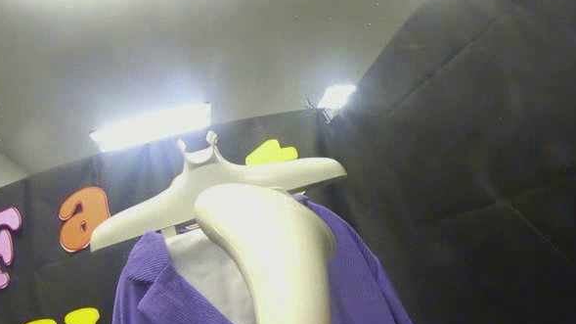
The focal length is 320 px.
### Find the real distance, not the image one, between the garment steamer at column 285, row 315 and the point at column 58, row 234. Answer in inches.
41.7 inches

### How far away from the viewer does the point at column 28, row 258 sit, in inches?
29.5 inches

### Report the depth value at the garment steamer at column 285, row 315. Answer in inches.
4.3 inches

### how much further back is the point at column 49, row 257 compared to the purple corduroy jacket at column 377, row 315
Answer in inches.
17.6 inches

